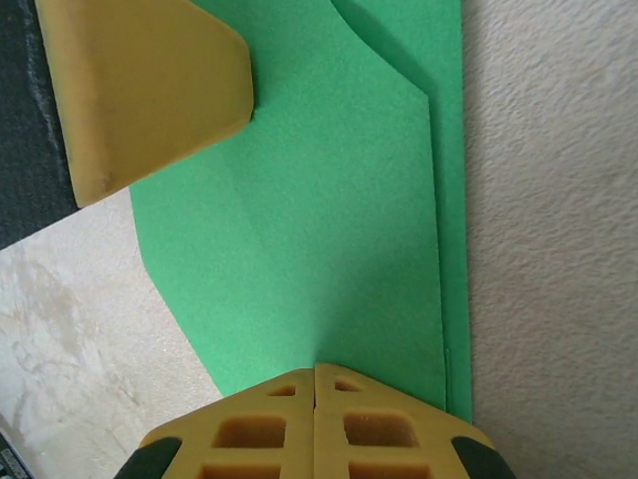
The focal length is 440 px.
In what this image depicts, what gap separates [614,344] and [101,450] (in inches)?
9.15

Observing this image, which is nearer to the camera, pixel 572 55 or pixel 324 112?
pixel 572 55

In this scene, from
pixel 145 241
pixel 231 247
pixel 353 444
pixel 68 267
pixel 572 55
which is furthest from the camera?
pixel 68 267

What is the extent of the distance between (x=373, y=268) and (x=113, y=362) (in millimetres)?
138

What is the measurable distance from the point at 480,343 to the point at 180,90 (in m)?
0.061

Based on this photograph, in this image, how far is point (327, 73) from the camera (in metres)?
0.072

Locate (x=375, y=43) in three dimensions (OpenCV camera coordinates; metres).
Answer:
(0.009, -0.030, 0.066)

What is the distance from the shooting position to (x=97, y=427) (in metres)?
0.207

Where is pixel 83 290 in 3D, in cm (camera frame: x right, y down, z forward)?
(-9.4, 2.0, 17.2)

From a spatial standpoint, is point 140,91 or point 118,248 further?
point 118,248

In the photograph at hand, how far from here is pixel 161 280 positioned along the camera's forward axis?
12.9 cm

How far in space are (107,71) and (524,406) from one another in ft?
0.252

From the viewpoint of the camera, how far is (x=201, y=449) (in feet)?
0.201

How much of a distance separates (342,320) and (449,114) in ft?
0.142

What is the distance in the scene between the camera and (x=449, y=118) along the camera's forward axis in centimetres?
6.2

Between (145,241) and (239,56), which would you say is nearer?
(239,56)

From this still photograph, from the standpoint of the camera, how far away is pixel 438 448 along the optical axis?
6.2 centimetres

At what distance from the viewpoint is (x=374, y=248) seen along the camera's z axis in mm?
75

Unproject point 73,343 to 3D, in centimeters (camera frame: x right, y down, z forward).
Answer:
(-11.2, 4.7, 19.7)

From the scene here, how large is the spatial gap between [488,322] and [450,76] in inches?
1.47

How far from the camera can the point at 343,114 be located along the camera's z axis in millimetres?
72

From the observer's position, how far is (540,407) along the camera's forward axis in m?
0.066

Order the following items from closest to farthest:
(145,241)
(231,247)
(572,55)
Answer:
(572,55) < (231,247) < (145,241)
